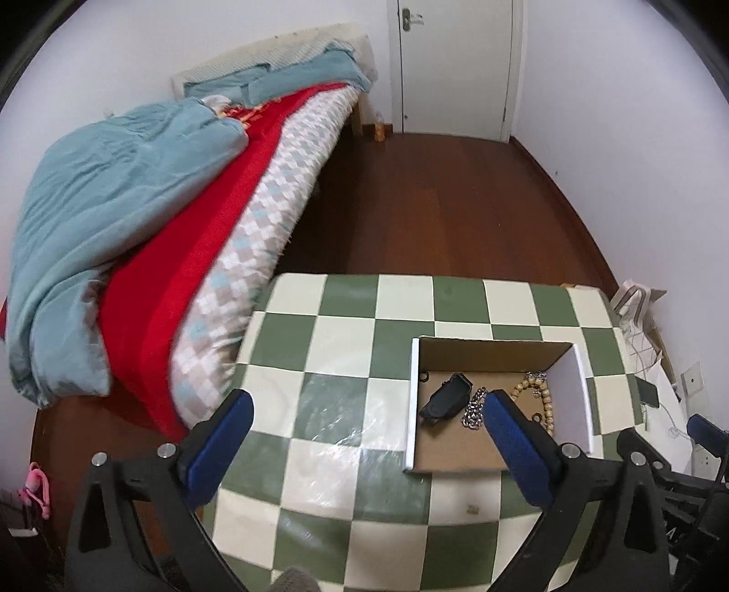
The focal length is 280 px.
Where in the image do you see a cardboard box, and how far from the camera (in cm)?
(494,352), 26.5 cm

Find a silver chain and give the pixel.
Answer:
(474, 410)

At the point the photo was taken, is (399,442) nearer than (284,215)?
Yes

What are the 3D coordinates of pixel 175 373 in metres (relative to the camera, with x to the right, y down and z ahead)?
(-0.256, 0.086, 0.302)

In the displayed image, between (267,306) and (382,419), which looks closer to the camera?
(382,419)

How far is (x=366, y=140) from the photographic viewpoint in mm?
1777

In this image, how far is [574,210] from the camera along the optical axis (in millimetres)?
1104

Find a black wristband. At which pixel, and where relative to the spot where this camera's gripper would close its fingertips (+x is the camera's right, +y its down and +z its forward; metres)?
(446, 395), offset (0.073, 0.045, 0.110)

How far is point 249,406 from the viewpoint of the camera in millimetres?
107

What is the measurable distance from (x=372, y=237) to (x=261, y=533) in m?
1.06

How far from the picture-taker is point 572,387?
0.754ft

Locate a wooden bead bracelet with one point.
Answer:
(531, 396)

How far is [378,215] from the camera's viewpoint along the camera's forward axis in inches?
47.65

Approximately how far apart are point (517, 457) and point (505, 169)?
1900mm

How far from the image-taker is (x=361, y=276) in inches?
15.85

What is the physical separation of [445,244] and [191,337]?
0.98 m

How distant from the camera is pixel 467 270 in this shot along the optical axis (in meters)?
0.99

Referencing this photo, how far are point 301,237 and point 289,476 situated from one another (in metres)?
1.04

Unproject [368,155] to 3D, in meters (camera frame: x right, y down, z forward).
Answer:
(0.006, -0.980, 1.601)

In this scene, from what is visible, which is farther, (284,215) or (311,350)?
(284,215)

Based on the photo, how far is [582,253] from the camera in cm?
103.5
